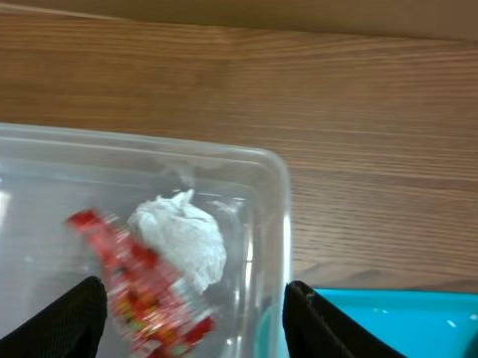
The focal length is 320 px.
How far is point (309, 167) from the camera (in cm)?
32.2
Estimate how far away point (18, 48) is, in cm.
37.7
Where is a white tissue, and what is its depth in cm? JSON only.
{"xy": [176, 228], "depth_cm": 27.8}
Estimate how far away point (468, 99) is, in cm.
33.5
